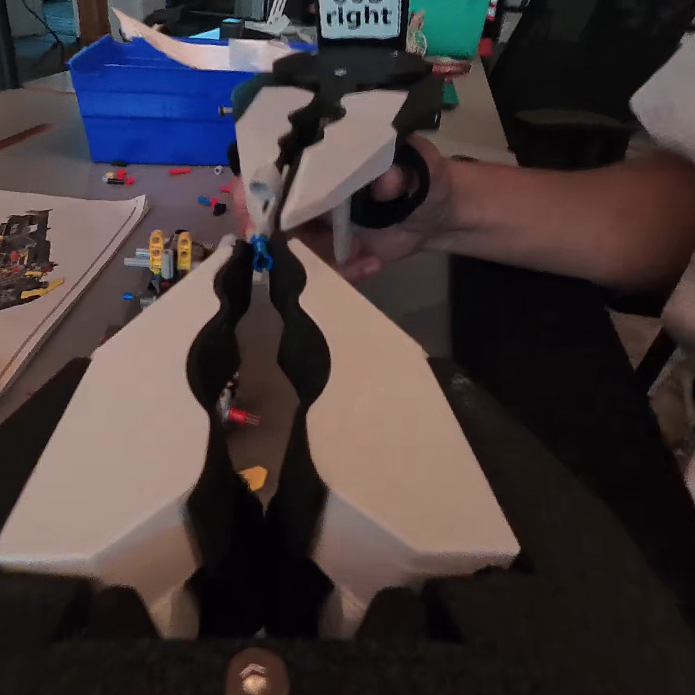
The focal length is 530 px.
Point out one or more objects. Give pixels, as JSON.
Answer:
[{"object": "blue pin", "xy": [259, 259]}]

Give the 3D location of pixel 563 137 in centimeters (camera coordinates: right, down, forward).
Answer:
(40.4, -40.9, 108.1)

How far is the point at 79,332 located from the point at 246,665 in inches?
12.06

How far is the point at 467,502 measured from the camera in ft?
0.250

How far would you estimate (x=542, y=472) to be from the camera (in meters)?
0.082

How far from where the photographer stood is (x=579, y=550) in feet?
0.239

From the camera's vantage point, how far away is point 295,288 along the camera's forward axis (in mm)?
116

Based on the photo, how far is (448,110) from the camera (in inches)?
35.22

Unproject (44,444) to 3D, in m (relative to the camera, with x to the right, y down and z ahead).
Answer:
(-0.045, 0.014, 0.074)

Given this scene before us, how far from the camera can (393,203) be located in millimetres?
233

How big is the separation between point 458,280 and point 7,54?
0.786m

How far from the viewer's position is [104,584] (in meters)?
0.061

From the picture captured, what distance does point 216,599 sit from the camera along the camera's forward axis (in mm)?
203

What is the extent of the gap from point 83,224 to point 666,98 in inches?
16.36
